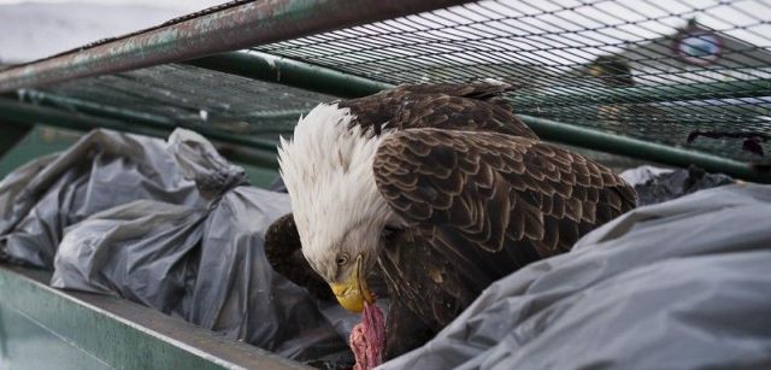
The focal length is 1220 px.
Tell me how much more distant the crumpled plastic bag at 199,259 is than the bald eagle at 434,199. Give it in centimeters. 60 cm
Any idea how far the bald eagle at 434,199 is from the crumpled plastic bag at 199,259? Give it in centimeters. 70 cm
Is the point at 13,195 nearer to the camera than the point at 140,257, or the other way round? the point at 140,257
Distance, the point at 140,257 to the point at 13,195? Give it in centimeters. 46 cm
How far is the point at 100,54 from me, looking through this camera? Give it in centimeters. 165 cm
